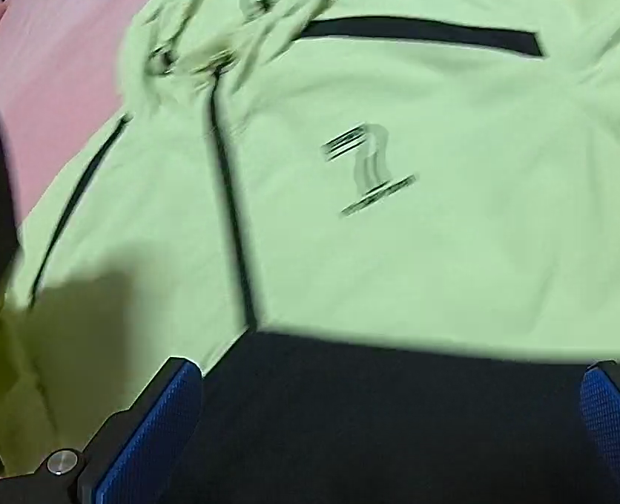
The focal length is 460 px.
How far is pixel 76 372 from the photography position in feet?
1.23

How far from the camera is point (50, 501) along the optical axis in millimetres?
65

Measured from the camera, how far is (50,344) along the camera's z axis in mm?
398

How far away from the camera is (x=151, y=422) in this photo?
93mm

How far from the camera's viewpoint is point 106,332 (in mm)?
372

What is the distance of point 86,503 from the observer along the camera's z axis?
0.07 m

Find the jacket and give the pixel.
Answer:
(447,205)

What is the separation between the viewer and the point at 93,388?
36.0 centimetres

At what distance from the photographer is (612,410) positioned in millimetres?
89
